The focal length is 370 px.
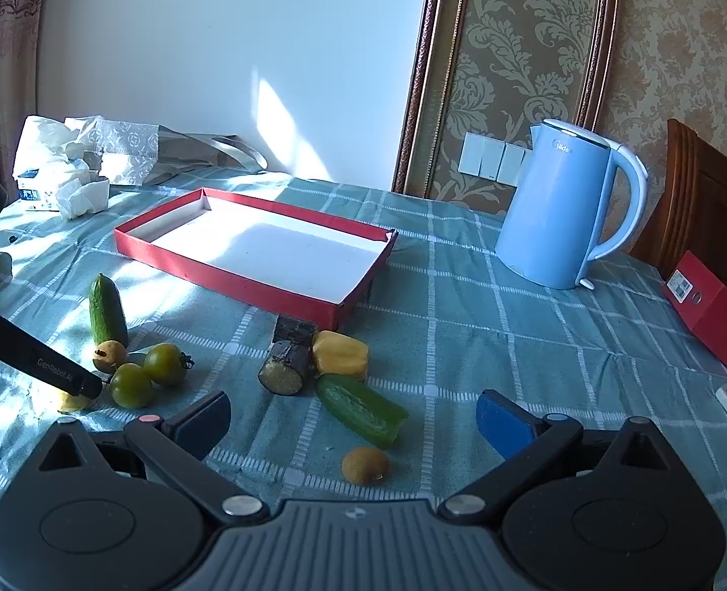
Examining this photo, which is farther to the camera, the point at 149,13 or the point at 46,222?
the point at 149,13

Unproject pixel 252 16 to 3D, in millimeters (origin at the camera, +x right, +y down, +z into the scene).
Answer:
(-260, -671, 702)

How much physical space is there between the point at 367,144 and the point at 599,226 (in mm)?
565

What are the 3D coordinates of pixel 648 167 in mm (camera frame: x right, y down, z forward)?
(721, -326, 721)

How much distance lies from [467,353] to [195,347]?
10.15 inches

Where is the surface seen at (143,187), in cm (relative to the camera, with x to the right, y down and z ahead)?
(-40.9, -20.3, 60.6)

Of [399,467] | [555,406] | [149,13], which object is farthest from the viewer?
[149,13]

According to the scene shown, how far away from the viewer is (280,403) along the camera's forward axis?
28.3cm

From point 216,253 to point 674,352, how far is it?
2.159ft

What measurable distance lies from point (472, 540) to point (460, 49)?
2.657 feet

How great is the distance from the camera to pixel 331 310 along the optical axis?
33.9cm

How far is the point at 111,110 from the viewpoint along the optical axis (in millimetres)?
853

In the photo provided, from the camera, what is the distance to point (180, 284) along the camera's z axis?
1.261ft

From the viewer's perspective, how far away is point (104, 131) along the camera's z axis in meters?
0.567

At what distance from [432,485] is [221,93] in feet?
3.131

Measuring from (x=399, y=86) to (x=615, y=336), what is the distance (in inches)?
26.35

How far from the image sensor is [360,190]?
718 mm

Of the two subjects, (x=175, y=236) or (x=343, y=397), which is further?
(x=175, y=236)

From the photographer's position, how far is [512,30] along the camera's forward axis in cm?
59.2

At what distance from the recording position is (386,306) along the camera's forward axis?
0.411 meters

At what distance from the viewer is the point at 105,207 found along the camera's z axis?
0.516 m

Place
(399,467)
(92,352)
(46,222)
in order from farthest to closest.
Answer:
1. (46,222)
2. (92,352)
3. (399,467)

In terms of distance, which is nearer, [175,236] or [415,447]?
[415,447]
